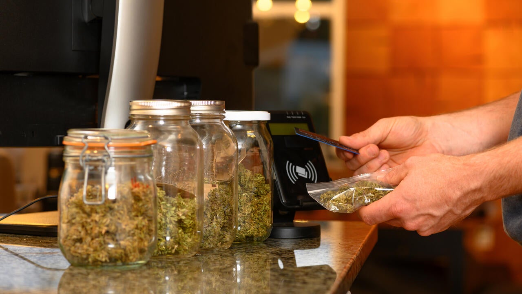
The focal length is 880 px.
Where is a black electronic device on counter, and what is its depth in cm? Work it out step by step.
Location: (295, 173)
Edge pixels: (294, 110), (296, 237)
Size in pixels = √((296 - 294)² + (237 - 110)²) = 127 px
True size ≈ 16.1 cm
Depth = focal length · true size / size in pixels = 880 · 16.1 / 127 = 111.6 cm
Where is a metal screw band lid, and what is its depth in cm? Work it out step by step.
Location: (160, 107)
Edge pixels: (130, 107), (190, 108)
Size in pixels = √((190 - 130)² + (108 - 107)²) = 60 px
True size ≈ 6.2 cm
Depth = focal length · true size / size in pixels = 880 · 6.2 / 60 = 90.9 cm
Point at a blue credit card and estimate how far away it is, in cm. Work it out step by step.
Location: (324, 140)
Edge pixels: (294, 128), (359, 153)
Size in pixels = √((359 - 294)² + (153 - 128)²) = 70 px
True size ≈ 8.5 cm
Depth = focal length · true size / size in pixels = 880 · 8.5 / 70 = 106.9 cm
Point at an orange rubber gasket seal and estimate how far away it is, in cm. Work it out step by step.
Location: (111, 143)
Edge pixels: (64, 143), (155, 143)
Size in pixels = 155 - 64 = 91 px
True size ≈ 9.0 cm
Depth = focal length · true size / size in pixels = 880 · 9.0 / 91 = 87.0 cm
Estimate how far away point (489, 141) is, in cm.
130.2
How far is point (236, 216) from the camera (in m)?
0.986
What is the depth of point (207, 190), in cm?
96.7
